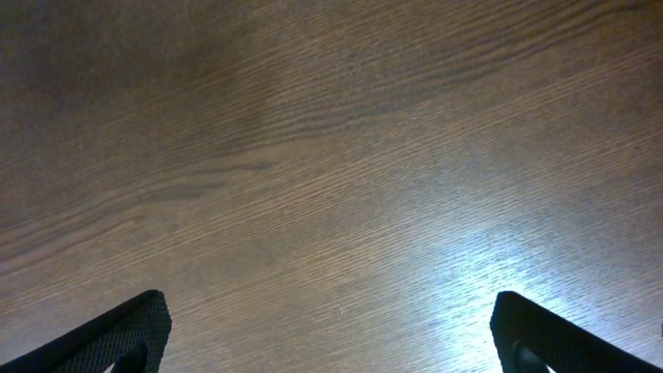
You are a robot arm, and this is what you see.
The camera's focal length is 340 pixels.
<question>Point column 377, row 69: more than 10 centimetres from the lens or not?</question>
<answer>yes</answer>
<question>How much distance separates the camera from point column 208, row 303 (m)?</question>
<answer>0.247 metres</answer>
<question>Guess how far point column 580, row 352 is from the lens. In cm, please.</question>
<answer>6.3 centimetres</answer>
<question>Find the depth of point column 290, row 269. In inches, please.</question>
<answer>9.6 inches</answer>
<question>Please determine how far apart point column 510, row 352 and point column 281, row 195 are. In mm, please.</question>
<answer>175 millimetres</answer>
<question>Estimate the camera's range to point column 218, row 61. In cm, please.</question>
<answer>22.8 centimetres</answer>
